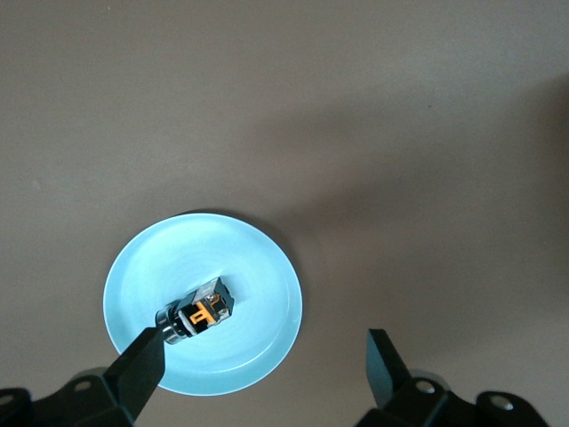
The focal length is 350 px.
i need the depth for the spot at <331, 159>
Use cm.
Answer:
32 cm from the camera.
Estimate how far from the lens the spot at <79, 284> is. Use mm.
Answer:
Estimated at 326 mm.
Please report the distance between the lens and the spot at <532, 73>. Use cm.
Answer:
32 cm.
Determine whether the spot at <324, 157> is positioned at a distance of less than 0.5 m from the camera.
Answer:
yes
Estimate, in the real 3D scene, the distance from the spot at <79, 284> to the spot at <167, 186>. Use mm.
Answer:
Around 128 mm, point to point.
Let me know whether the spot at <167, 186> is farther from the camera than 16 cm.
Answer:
yes
